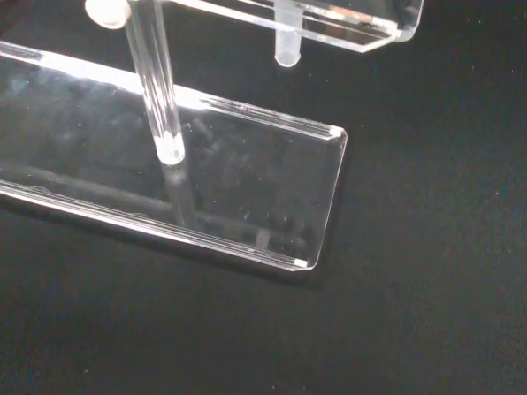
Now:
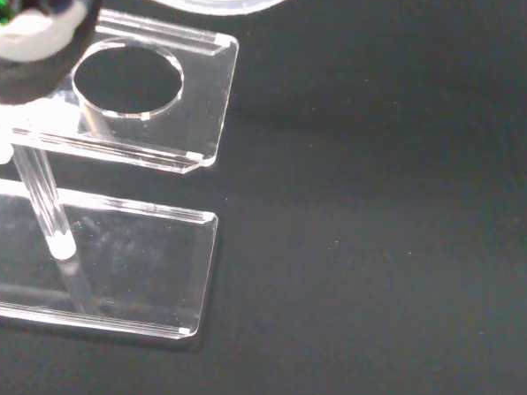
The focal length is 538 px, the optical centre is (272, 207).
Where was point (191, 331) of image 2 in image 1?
[309, 265]
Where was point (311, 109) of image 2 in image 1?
[472, 9]
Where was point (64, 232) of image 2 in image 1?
[174, 134]
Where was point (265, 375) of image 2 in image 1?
[393, 327]
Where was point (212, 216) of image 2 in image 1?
[340, 131]
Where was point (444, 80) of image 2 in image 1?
out of view
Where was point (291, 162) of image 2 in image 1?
[442, 74]
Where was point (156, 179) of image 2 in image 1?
[278, 83]
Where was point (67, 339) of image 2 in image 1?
[170, 256]
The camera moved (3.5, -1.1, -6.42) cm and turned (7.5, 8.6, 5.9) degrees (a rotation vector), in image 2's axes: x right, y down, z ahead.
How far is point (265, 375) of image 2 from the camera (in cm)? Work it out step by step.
In image 1: (393, 327)
Lens distortion: small
With the camera's turn undone = (393, 327) rotated by (-7.5, -8.6, -5.9) degrees = (329, 390)
Disparity in x = 329 - 265 = 64 px
Pixels from centre = 329 - 272 = 57 px
Depth = (focal length · move right - pixels from centre · move ahead) / disparity = (538 · 3.5 - 57 · (-6.42)) / 64 = (1883 - (-365.94)) / 64 = 2248.94 / 64 = 35.1 cm
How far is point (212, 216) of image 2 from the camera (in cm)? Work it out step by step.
In image 1: (340, 131)
Lens distortion: small
With the camera's turn undone = (340, 131) rotated by (-7.5, -8.6, -5.9) degrees = (254, 200)
Disparity in x = 254 - 212 = 42 px
Pixels from centre = 254 - 272 = -18 px
Depth = (focal length · move right - pixels from centre · move ahead) / disparity = (538 · 3.5 - (-18) · (-6.42)) / 42 = (1883 - 115.56) / 42 = 1767.44 / 42 = 42.1 cm
